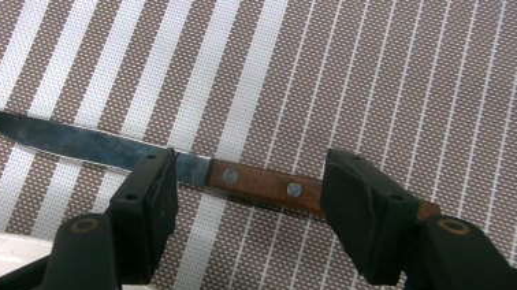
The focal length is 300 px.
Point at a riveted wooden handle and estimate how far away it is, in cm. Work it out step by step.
Pixel: (287, 190)
Opposite edges: (264, 200), (271, 171)
Size in pixels = sqrt((271 - 264)^2 + (200 - 171)^2) = 30 px
Real size: about 1.2 cm
Depth = focal length * real size / size in pixels = 300 * 1.2 / 30 = 12.0 cm
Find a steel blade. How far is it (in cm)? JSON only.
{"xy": [77, 142], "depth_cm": 13.1}
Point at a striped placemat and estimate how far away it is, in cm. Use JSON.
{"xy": [249, 82], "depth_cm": 13.9}
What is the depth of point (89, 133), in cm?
13.1
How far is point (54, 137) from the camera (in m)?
0.13
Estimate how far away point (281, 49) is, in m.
0.14
